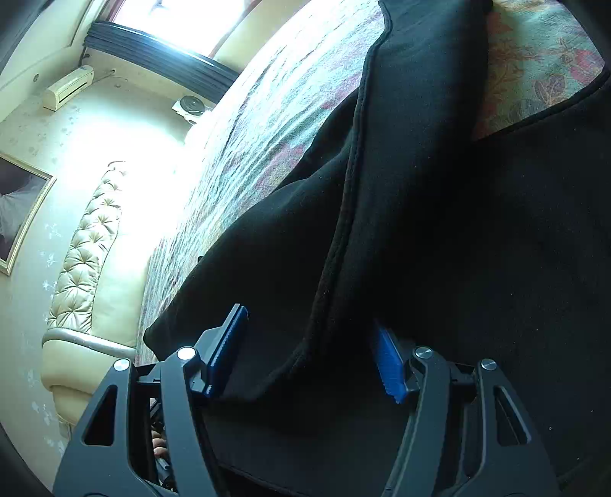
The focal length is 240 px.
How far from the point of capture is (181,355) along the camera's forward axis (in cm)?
6.6

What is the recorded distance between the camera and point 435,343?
0.090 m

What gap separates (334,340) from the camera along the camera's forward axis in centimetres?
10.1

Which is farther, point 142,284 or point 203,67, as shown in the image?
point 203,67

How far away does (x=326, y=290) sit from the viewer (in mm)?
98

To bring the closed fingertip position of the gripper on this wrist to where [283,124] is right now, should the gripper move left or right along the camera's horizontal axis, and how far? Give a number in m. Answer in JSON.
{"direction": "left", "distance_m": 0.031}

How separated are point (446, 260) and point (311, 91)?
26.2 cm

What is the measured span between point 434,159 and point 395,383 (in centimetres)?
8.3

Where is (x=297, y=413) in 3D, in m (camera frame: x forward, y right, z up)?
(0.122, -0.006, -0.104)

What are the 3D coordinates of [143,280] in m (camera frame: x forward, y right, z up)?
(1.014, -0.864, -0.172)

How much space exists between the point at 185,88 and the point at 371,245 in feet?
10.582

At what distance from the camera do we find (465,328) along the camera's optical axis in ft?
0.268

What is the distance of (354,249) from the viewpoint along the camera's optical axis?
0.302ft

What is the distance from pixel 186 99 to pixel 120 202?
1700 millimetres

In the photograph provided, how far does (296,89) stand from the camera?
297 mm

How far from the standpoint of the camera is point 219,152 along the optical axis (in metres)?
0.529

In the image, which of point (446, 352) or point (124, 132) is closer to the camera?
point (446, 352)

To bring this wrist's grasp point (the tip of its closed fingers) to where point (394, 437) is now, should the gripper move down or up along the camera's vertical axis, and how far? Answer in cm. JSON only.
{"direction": "down", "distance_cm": 5.5}

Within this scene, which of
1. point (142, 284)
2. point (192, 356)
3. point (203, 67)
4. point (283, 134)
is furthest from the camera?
point (203, 67)

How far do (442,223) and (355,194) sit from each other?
0.050m

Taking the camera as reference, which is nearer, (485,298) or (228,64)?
(485,298)

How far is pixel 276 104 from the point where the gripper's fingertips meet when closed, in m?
0.350

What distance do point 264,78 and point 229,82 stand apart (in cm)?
245.8

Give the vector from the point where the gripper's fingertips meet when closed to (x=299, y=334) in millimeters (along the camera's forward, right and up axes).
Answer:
(14, -6, -19)

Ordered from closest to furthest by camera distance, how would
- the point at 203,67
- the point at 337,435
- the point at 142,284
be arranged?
the point at 337,435 < the point at 142,284 < the point at 203,67

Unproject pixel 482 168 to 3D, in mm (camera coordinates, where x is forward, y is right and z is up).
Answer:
(92, 92, 42)

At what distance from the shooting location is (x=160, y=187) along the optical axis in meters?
1.351
